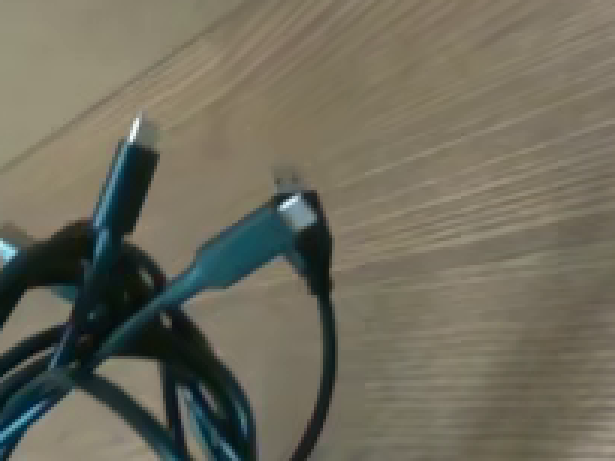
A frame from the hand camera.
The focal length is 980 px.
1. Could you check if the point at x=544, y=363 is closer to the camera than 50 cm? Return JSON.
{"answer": true}
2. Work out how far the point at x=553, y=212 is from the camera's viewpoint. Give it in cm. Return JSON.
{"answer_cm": 39.9}
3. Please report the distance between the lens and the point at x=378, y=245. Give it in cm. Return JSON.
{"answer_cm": 48.1}
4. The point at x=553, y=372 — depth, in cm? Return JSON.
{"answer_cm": 39.7}
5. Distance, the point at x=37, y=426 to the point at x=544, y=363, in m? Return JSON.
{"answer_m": 0.577}
